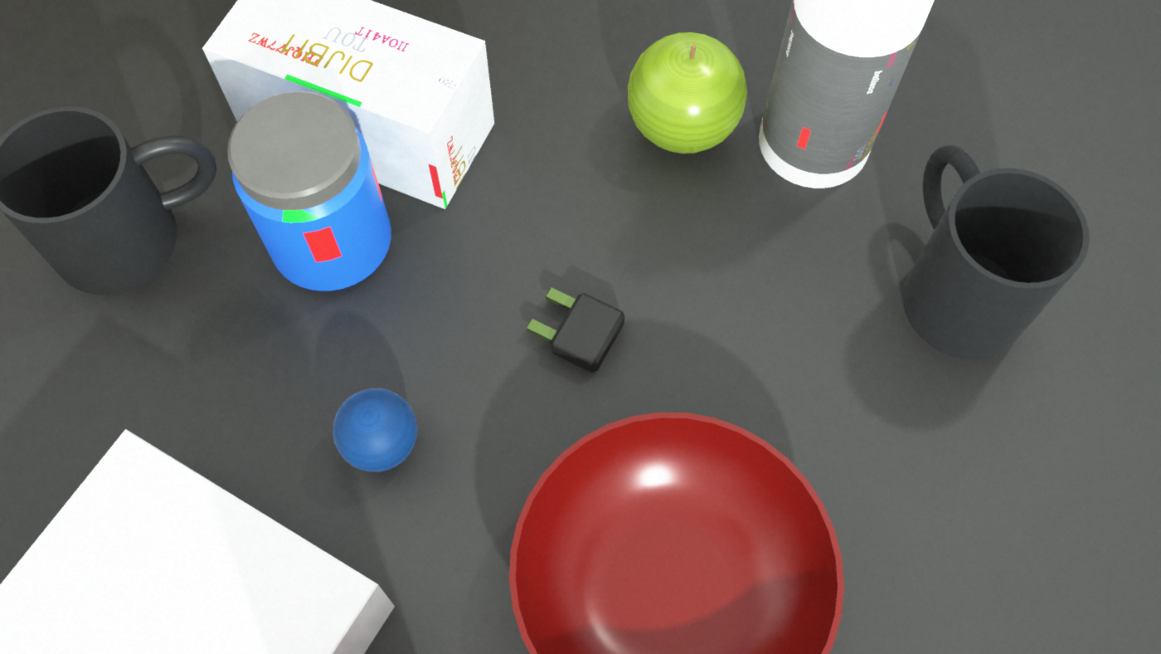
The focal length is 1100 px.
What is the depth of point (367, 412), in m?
0.548
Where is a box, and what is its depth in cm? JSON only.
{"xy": [373, 75], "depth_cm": 59.4}
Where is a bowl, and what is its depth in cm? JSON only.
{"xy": [675, 546], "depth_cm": 55.9}
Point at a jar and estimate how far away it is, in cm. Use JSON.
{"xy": [310, 189], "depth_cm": 53.6}
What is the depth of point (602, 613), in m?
0.544
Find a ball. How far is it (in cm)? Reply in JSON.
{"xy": [375, 430], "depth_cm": 54.6}
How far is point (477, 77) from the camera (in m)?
0.615
